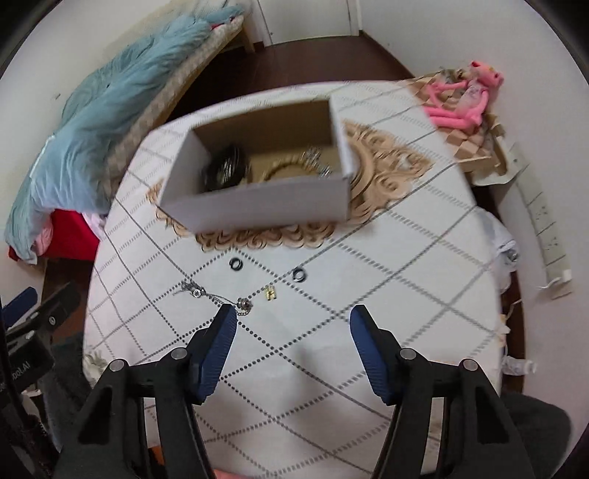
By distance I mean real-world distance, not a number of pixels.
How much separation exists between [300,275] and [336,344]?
0.236 ft

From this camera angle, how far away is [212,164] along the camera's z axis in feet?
0.86

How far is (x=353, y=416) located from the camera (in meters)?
0.15

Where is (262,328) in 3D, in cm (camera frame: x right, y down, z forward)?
(-2.8, 7.2, 20.0)

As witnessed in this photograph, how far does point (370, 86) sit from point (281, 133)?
220 millimetres

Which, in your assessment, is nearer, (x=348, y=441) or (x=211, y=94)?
(x=348, y=441)

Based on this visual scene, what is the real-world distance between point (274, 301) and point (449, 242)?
187 mm

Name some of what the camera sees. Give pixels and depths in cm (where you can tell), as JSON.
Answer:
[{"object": "blue duvet", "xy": [110, 111]}, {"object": "bench", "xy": [368, 295], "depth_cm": 19.3}, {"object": "black ring", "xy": [236, 264]}, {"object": "thin silver chain", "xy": [217, 297]}, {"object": "cardboard box", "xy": [258, 177], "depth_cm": 26.5}, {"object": "beaded bracelet", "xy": [287, 171]}]

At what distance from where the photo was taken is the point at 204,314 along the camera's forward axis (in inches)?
8.53

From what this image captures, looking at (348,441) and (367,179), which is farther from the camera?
(367,179)

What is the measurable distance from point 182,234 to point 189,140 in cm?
11.8

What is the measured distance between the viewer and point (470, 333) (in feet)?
0.51

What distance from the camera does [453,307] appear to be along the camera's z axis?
169 millimetres

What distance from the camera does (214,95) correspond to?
1245mm

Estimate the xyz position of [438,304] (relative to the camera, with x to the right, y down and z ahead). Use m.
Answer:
(0.135, 0.049, 0.174)

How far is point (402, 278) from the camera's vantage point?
0.627ft

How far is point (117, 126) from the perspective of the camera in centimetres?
39.9

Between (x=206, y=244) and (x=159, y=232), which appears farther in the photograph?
(x=159, y=232)
